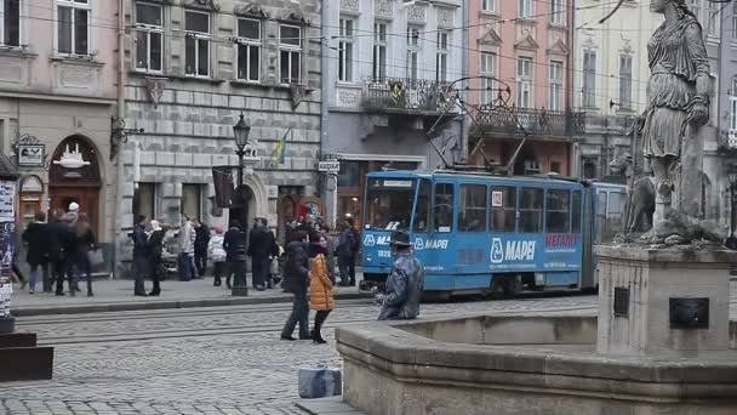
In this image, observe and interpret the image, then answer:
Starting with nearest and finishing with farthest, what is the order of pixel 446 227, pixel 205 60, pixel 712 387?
pixel 712 387 → pixel 446 227 → pixel 205 60

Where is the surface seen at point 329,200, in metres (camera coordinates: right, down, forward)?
(-1.16, -0.20, 42.22)

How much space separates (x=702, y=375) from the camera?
10117 mm

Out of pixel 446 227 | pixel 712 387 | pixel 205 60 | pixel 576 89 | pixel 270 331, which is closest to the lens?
pixel 712 387

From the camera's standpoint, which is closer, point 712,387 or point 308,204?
point 712,387

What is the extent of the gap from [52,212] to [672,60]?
77.5 feet

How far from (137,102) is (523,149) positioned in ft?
57.0

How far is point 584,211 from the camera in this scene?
117ft

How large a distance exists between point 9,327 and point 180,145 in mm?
22259

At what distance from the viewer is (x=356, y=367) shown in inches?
500

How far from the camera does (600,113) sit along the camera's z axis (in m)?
53.0

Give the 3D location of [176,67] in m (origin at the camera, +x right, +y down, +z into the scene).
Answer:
(-5.03, -3.66, 37.44)

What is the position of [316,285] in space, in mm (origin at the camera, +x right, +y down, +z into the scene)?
(-734, 1114, 20391)

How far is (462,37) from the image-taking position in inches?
1850

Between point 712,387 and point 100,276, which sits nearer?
point 712,387

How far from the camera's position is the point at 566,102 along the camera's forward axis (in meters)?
51.5

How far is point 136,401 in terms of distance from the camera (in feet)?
46.1

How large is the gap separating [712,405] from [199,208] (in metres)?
29.2

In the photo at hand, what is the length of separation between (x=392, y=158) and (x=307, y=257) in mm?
23697

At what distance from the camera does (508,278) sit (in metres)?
33.7

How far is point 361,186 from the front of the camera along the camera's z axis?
4356 centimetres

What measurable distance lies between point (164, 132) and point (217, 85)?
2.42 m
